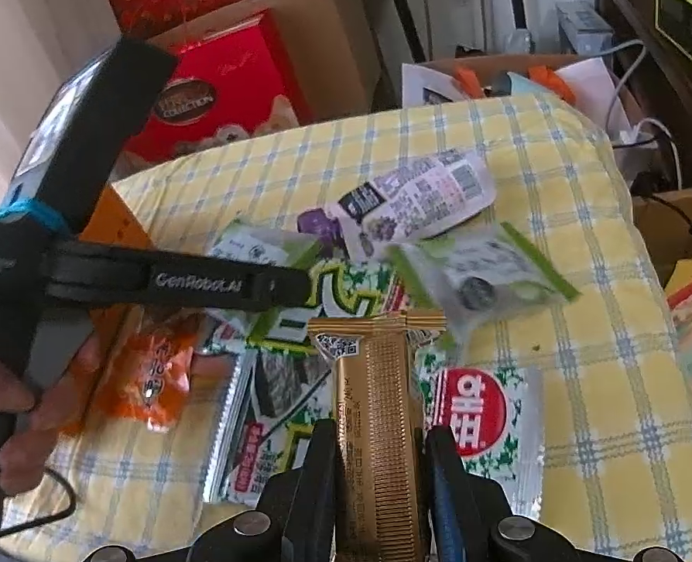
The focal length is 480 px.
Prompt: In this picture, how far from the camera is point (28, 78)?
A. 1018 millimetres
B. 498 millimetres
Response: B.

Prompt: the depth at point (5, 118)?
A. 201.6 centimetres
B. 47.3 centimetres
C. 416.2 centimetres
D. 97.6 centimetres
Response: B.

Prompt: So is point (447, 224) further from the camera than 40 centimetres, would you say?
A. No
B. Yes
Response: A.

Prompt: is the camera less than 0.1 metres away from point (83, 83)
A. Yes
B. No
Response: B.

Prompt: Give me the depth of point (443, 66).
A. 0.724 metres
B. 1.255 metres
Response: A.

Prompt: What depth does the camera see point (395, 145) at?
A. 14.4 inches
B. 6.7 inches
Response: A.

